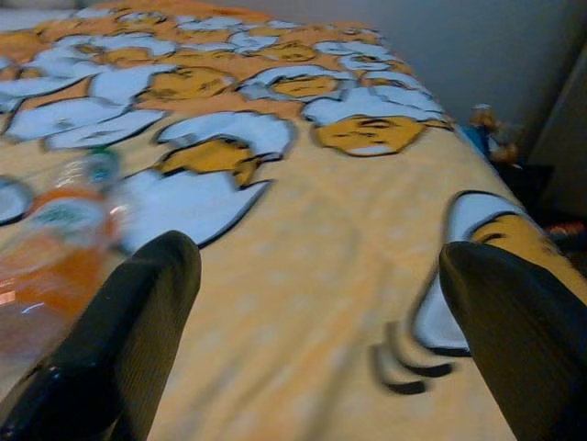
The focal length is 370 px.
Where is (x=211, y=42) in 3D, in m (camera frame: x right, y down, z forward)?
(-0.165, -0.347, 0.728)

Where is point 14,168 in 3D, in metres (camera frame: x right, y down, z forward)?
(-0.217, -0.038, 0.283)

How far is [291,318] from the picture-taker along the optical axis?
0.615ft

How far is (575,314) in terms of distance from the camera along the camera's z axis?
0.209 ft

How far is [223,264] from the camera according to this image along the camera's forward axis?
0.699 feet

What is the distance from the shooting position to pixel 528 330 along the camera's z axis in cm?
6.8

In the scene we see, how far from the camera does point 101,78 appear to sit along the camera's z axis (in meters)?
0.497

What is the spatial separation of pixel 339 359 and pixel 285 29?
830 millimetres

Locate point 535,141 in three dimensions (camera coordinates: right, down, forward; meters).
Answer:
(0.734, -0.234, 1.116)

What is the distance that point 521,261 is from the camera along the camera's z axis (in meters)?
0.079

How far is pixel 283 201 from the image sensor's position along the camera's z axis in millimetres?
261

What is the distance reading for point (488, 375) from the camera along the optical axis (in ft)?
0.273

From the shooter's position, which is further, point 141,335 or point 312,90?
point 312,90

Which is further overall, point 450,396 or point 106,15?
point 106,15

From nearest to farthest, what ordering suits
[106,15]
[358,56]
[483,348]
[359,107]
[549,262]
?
[483,348], [549,262], [359,107], [358,56], [106,15]

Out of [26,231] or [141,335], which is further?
[26,231]

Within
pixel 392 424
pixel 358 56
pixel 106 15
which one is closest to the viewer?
pixel 392 424

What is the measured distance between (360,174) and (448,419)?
0.185 meters

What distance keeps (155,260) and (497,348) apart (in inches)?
2.97

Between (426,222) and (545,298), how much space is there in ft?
0.606

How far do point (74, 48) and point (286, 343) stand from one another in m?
0.709

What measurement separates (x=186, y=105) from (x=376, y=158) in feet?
0.755

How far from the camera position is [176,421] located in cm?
15.0
